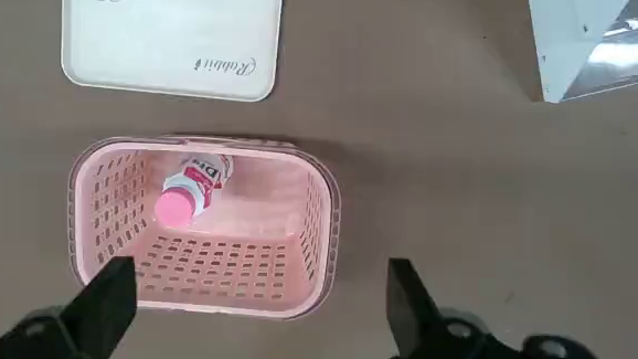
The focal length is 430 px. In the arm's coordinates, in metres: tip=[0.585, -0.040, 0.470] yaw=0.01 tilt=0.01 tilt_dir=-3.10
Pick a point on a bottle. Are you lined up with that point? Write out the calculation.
Bottle: pixel (202, 173)
Going straight down, the gripper lands at: (291, 119)
Gap right in the image ≈ -0.100 m
Gap up in the image ≈ -0.049 m
Image right, in the arm's axes = (cos(yaw), sin(yaw)) = (cos(0.01), sin(0.01)) = (1.000, 0.010)
Image up, in the arm's axes = (-sin(yaw), cos(yaw)) = (-0.010, 1.000)
Move = gap right × image right + gap up × image up = -0.100 × (1.000, 0.010) + (-0.049) × (-0.010, 1.000) = (-0.100, -0.050) m
Target = tip + move = (0.585, -0.040) + (-0.100, -0.050) = (0.485, -0.090) m
Distance to move = √((-0.100)² + (-0.050)²) = 0.112 m
Lined up (within 0.02 m)? 0.112 ≥ 0.02, so no
